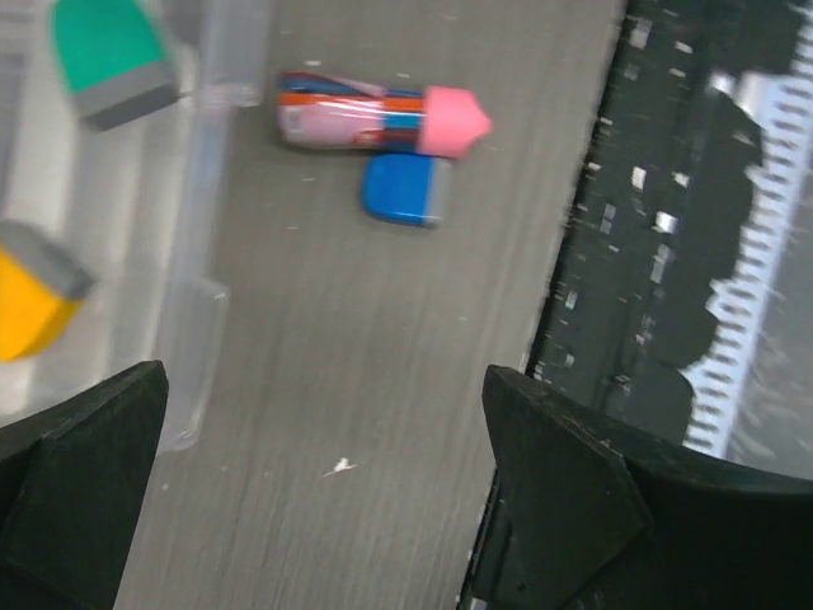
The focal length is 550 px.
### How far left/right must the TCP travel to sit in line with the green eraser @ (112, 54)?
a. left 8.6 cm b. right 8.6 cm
a

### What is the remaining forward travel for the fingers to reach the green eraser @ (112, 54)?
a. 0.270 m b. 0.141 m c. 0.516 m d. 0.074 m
b

